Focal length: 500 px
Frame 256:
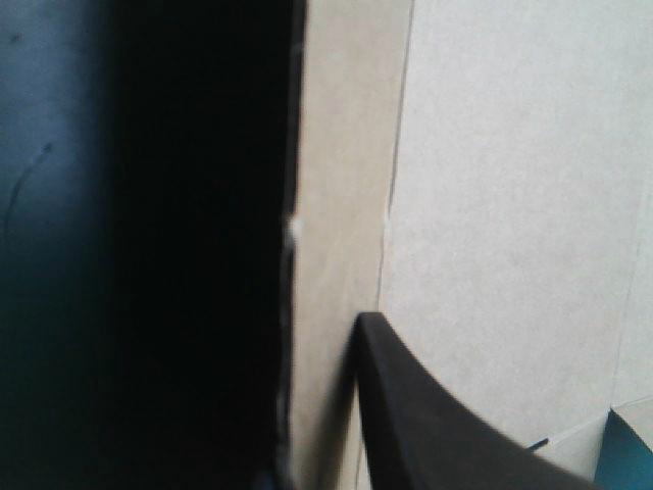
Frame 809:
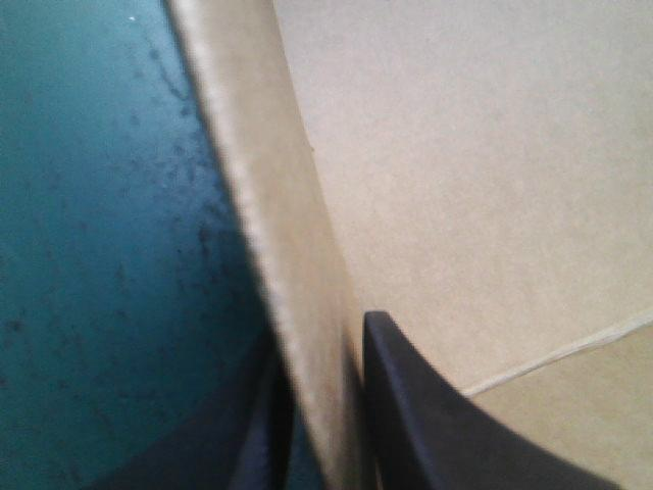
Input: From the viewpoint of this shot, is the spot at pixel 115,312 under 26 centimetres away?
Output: Yes.
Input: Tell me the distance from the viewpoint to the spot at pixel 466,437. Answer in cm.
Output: 7 centimetres.
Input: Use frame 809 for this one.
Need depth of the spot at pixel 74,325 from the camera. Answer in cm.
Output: 19 centimetres.
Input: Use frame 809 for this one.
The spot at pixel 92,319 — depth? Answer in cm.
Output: 19 centimetres.
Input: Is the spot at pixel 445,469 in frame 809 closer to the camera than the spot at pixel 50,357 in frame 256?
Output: Yes.
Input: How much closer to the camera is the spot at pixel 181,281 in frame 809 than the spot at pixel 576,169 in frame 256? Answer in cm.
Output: 3 centimetres.
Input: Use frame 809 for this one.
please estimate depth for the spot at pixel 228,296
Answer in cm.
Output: 19 centimetres.
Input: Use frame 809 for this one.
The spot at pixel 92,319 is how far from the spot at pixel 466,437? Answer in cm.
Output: 16 centimetres.
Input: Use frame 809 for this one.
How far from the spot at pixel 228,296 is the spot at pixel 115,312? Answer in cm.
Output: 4 centimetres.
